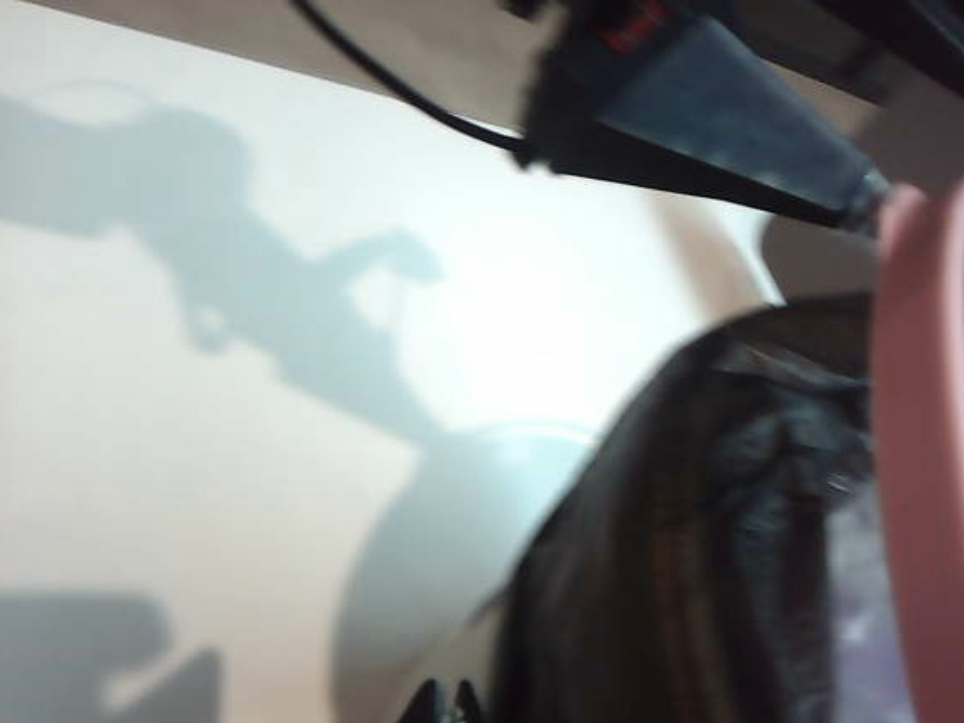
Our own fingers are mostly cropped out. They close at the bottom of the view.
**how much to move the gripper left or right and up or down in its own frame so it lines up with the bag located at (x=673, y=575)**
right 0.041 meters, down 0.032 meters

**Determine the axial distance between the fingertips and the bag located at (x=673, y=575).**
0.056 meters

